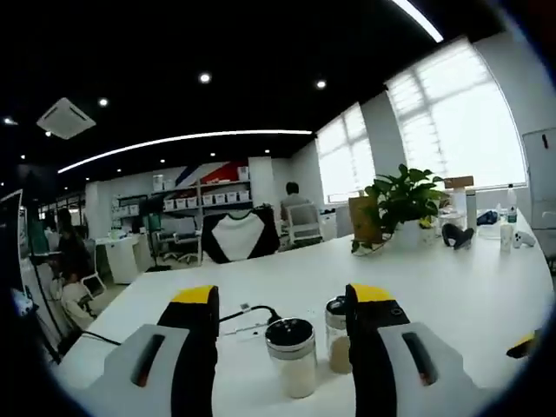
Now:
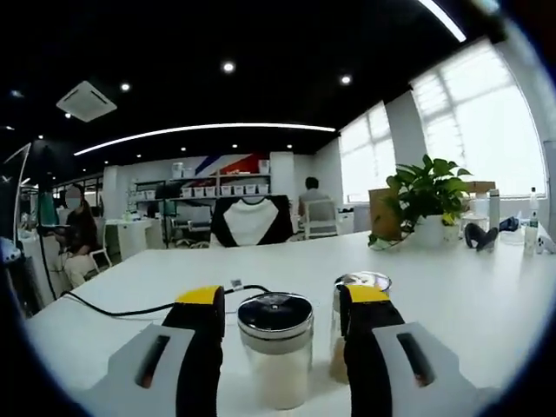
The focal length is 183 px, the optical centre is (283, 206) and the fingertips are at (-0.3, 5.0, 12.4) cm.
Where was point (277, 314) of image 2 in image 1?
[293, 336]
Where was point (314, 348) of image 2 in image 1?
[317, 351]
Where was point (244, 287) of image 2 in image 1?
[251, 309]
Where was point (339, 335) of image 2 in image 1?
[342, 335]
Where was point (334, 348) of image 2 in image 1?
[331, 348]
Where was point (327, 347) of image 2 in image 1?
[325, 348]
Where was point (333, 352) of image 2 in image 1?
[330, 351]
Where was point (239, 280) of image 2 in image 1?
[246, 303]
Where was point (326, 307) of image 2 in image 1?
[320, 315]
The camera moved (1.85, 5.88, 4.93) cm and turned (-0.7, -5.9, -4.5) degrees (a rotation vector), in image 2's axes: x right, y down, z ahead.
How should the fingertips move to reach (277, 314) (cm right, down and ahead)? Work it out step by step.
Match in image 1: (293, 336)
Lens distortion: significant, but it mostly cancels in the depth
With the camera's turn undone = (293, 336) rotated by (0.7, 5.9, 4.5) degrees = (302, 335)
Parallax in x = 302 - 277 = 25 px
Pixels from centre = 302 - 283 = 19 px
Depth = (focal length * move right - pixels from centre * move ahead) / parallax = (183 * 1.85 - 19 * 4.93) / 25 = (338.55 - 93.67) / 25 = 244.88 / 25 = 9.8 cm
Right of the camera ~ -0.4 cm
Down from the camera ~ 6.6 cm
Offset = (right, down, depth) - fingertips = (-0.4, 6.6, 9.8) - (-0.3, 5.0, 12.4) = (-0.1, 1.6, -2.6) cm
Between the fingers? maybe
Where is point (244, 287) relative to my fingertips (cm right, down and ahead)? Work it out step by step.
Match in image 1: (251, 309)
Lens distortion: too large to triangulate
Estimated depth ~ 27.3 cm
Right of the camera ~ -6.4 cm
Down from the camera ~ 13.3 cm
Offset = (right, down, depth) - fingertips = (-6.4, 13.3, 27.3) - (-0.3, 5.0, 12.4) = (-6.1, 8.3, 14.9) cm
Between the fingers? no
